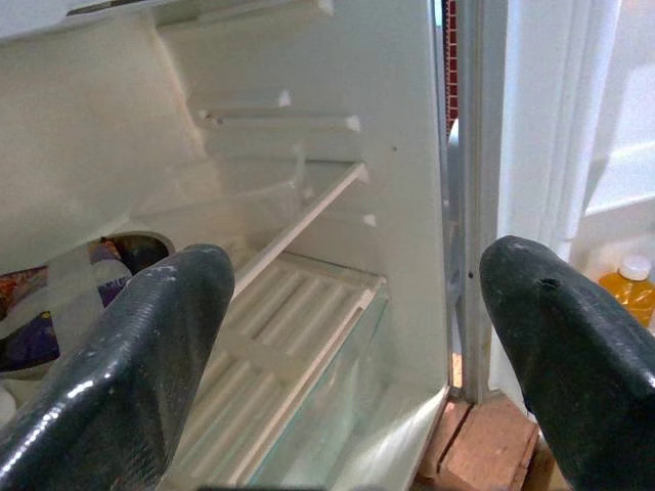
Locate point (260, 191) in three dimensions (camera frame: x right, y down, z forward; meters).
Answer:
(-0.061, -0.046, 0.364)

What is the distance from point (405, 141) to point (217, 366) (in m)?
0.330

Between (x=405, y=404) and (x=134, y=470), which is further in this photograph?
(x=405, y=404)

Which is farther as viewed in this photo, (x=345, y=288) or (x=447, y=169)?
(x=345, y=288)

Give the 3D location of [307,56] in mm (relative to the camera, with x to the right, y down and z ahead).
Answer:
(-24, -192, 428)

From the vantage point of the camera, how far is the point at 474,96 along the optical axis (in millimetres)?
380

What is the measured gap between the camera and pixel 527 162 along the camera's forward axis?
37.8cm

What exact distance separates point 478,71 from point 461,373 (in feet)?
1.512

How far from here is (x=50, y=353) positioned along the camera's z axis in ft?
0.893

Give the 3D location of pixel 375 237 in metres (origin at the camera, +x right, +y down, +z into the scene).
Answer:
(0.058, -0.008, 0.548)

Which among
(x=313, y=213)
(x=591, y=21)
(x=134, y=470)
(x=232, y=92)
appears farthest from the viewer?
(x=232, y=92)

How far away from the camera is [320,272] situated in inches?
23.36

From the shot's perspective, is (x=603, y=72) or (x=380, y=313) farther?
(x=380, y=313)

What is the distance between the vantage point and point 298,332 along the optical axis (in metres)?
0.510

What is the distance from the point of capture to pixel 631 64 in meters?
0.368

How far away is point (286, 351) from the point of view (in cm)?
49.3

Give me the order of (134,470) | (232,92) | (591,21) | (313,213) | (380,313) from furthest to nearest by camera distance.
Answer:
(380,313), (232,92), (313,213), (591,21), (134,470)

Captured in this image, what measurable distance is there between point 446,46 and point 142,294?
370 mm

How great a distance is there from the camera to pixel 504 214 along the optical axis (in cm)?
43.7

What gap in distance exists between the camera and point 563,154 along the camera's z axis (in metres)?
0.338

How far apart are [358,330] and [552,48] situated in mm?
375

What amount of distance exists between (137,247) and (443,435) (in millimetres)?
557

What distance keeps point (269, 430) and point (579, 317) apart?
416 millimetres
